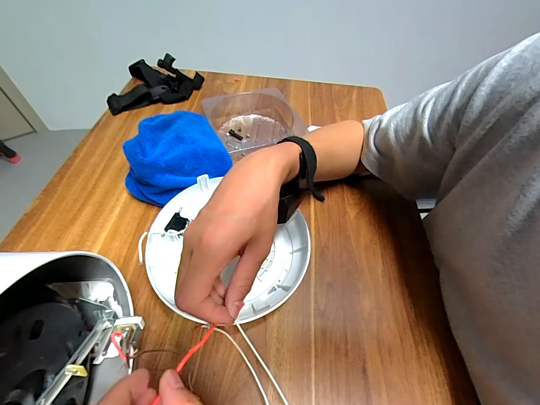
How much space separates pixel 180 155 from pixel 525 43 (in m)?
0.370

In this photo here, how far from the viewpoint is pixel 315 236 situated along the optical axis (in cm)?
38.4

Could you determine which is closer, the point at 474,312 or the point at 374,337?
the point at 474,312

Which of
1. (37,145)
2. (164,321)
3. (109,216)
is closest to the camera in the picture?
(164,321)

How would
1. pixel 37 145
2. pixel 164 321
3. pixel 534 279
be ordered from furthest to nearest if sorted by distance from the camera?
pixel 37 145 > pixel 164 321 > pixel 534 279

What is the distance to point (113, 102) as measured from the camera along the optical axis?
0.553 m

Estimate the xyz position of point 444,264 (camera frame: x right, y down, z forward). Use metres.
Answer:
(0.211, 0.075, 0.317)

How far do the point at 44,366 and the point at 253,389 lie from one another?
184 mm

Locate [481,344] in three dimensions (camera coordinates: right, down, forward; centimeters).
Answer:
(20.9, 14.0, 25.9)

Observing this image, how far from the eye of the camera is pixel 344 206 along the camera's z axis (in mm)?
421

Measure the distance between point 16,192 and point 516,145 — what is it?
2.360 meters

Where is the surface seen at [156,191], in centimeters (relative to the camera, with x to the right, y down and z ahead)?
(-16.0, -1.5, 36.9)

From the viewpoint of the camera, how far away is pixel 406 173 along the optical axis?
1.169 feet

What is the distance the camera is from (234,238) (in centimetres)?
20.6

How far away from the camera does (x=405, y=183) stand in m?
0.376

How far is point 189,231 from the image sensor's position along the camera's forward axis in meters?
0.217

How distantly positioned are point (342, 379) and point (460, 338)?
0.138m

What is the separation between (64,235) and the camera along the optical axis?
37.2 cm

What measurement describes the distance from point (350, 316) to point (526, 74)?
28.6 centimetres

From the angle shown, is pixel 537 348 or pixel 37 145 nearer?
pixel 537 348

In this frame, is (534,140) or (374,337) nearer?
(534,140)

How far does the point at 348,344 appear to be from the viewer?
304 mm

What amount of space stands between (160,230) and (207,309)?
180 millimetres
